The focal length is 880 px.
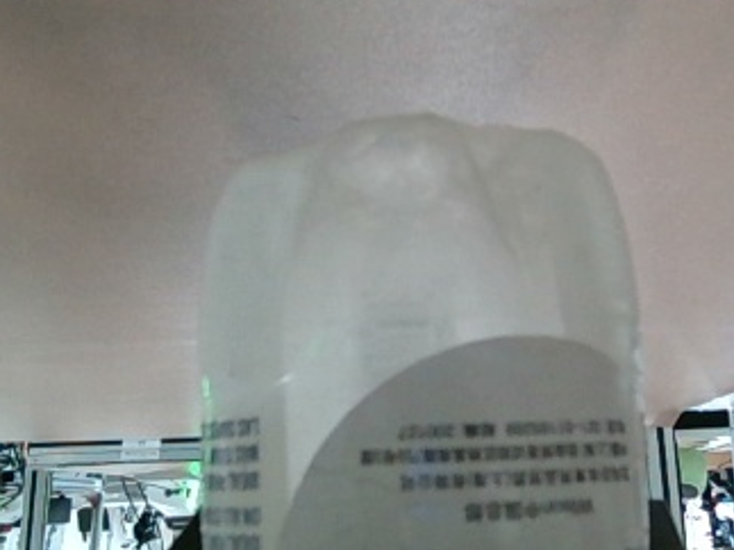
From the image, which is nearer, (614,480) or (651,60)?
(614,480)

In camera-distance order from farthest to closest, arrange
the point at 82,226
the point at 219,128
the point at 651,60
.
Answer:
the point at 82,226 → the point at 219,128 → the point at 651,60

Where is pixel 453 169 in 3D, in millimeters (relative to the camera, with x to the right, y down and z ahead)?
(12, -15, 124)

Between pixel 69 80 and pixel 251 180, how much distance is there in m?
0.13

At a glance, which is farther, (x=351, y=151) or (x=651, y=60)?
(x=651, y=60)

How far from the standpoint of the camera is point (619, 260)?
0.12 m

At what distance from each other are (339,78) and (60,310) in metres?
0.33

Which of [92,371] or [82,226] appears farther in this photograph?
[92,371]

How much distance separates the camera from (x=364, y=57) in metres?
0.22

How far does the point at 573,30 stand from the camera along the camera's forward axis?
0.681 feet

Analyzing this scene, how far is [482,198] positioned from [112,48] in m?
0.13

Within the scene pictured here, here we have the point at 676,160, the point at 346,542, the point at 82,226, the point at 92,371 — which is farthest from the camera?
the point at 92,371

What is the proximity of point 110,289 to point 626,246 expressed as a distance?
1.236 ft

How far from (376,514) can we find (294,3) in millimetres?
128

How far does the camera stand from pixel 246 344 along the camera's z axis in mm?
124

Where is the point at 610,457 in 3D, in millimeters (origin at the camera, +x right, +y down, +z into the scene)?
(32, 24, 115)

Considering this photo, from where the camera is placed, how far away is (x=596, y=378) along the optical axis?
0.384 ft

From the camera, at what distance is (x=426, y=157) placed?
4.92 inches

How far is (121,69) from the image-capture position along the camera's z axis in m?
0.23

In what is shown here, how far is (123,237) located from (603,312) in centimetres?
28.8

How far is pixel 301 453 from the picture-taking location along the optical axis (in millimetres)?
116

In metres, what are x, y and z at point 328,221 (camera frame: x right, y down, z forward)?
(-0.005, -0.008, 0.124)

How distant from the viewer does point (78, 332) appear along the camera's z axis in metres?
0.58
